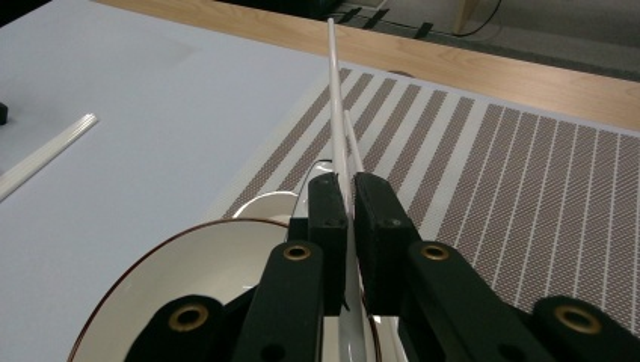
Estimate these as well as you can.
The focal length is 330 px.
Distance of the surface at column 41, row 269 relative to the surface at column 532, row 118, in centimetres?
37.5
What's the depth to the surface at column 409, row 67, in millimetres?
341
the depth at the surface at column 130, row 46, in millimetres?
395
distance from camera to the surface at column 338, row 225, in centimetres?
7.7
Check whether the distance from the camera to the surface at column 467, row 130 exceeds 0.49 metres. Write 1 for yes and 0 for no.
0
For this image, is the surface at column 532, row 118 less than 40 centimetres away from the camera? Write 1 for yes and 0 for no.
1
